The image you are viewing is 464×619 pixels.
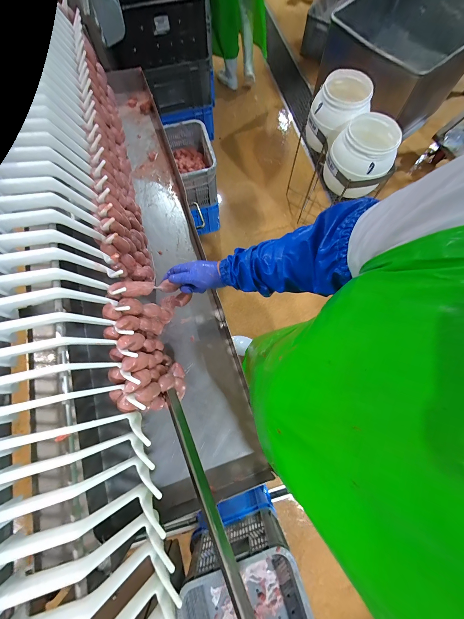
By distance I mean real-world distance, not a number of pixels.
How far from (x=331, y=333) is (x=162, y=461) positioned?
59.4 centimetres

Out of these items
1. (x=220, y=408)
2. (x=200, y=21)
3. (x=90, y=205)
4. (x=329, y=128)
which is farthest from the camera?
(x=200, y=21)

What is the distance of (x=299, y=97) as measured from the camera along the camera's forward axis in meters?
2.15

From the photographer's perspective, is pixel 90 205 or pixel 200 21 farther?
pixel 200 21

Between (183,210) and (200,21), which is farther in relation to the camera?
(200,21)

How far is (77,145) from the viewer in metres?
0.54

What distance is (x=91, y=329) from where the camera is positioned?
1.358 feet

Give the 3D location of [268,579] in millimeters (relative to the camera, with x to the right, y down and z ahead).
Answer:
(134, 1001, 872)

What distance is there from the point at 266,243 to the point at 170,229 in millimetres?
501

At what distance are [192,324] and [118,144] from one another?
0.65 m

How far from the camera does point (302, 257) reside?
1.312 feet

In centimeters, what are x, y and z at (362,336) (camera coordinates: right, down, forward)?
(11.8, 2.4, 21.4)

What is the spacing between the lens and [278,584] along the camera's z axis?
2.843 feet

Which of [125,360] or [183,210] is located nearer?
[125,360]

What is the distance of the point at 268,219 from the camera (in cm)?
163.1

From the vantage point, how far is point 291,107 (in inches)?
84.04

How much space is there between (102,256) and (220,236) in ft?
3.99

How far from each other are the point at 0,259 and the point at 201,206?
45.33 inches

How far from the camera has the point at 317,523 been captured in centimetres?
24.2

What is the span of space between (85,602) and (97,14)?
1.85 meters

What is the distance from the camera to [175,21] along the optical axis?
1.24 meters

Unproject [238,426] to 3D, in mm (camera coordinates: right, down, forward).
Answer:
(17, 322, 644)

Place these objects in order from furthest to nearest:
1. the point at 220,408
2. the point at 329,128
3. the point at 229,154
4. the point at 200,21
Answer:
1. the point at 229,154
2. the point at 200,21
3. the point at 329,128
4. the point at 220,408
